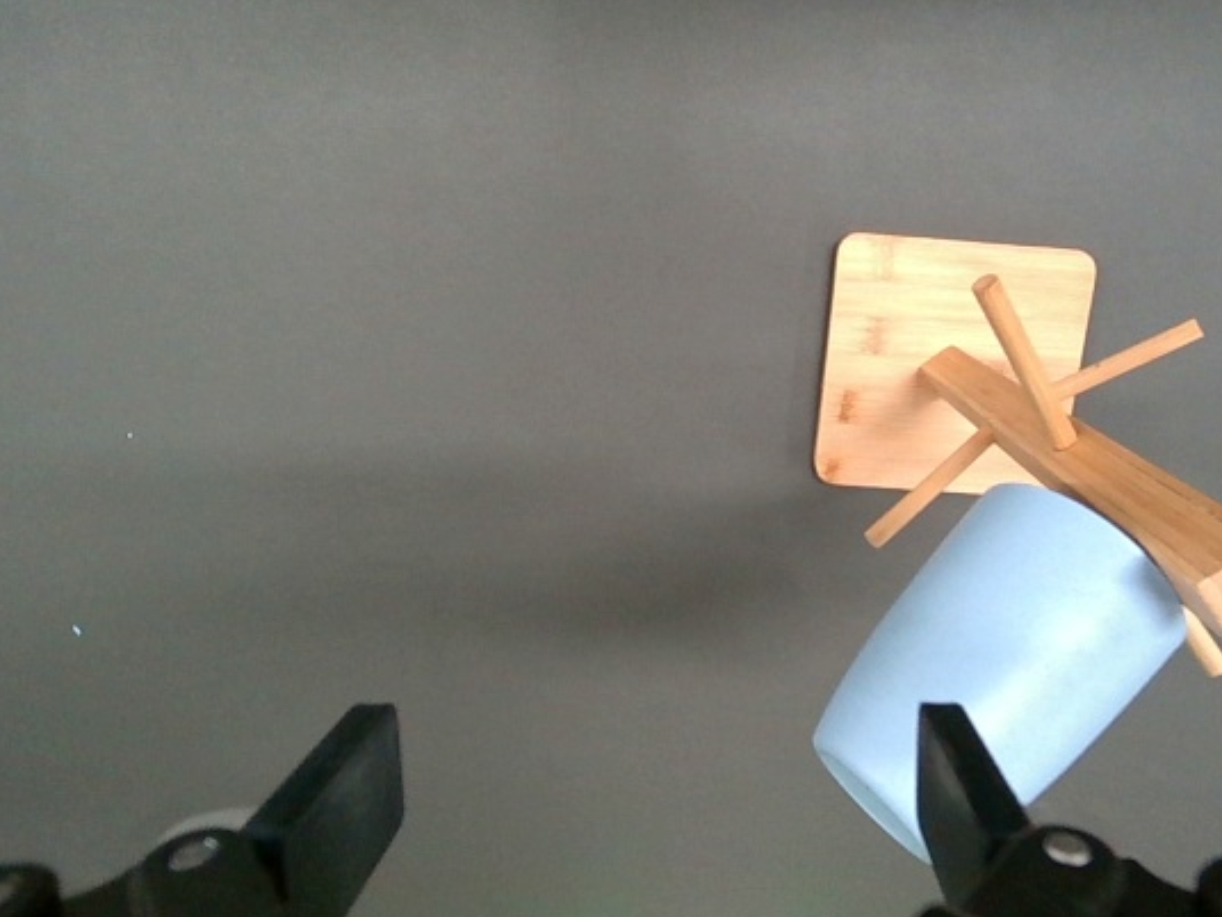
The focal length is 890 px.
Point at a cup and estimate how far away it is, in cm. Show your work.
Position in the image: (1040, 619)
Edges: (867, 810), (1117, 529)
Apparent size = sqrt((1117 - 867)^2 + (810 - 529)^2) = 376 px
Physical size: about 11.3 cm
Distance from the camera = focal length * physical size / apparent size = 890 * 11.3 / 376 = 26.7 cm
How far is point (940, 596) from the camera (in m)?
0.277
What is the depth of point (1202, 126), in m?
0.534
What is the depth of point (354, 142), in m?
0.538
